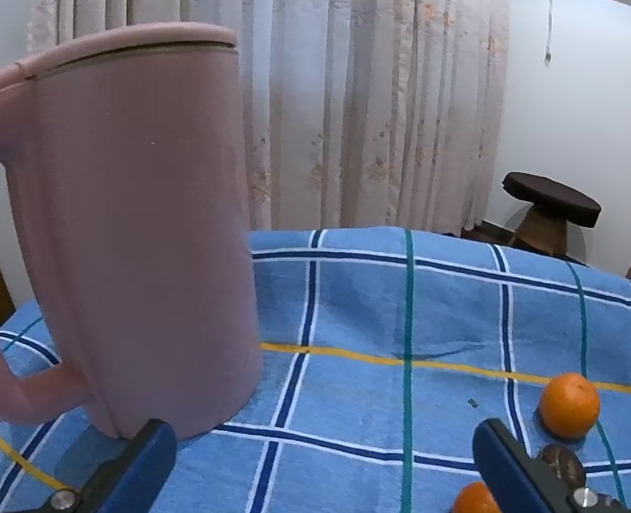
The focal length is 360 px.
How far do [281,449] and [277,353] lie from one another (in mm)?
86

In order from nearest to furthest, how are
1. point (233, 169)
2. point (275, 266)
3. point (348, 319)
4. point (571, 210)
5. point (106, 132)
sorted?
point (106, 132), point (233, 169), point (348, 319), point (275, 266), point (571, 210)

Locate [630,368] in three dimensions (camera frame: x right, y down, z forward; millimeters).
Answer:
(280, 83, 214)

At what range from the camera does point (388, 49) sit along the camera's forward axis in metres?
1.080

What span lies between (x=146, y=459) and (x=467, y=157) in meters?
2.131

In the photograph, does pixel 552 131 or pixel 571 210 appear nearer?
pixel 571 210

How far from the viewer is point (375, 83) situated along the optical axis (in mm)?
1127

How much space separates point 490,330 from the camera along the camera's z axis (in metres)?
0.246

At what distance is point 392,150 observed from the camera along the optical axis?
1351mm

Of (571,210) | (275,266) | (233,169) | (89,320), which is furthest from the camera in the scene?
(571,210)

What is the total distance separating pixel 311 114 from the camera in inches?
40.68

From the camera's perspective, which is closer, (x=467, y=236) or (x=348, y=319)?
(x=348, y=319)

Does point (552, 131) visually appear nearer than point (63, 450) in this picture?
No

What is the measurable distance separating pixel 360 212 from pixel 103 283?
1241mm

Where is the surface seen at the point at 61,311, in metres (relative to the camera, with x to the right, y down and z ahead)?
(-0.119, 0.020, 0.137)

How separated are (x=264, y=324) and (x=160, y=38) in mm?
219

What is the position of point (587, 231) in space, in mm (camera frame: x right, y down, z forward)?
(1861, -267, 1956)

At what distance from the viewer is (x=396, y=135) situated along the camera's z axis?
133.8 cm

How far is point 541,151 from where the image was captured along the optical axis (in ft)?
6.641

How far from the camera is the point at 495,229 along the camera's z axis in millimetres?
2368

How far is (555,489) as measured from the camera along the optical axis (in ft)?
0.189

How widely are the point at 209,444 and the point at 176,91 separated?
0.602 feet

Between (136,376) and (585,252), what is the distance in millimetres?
2712
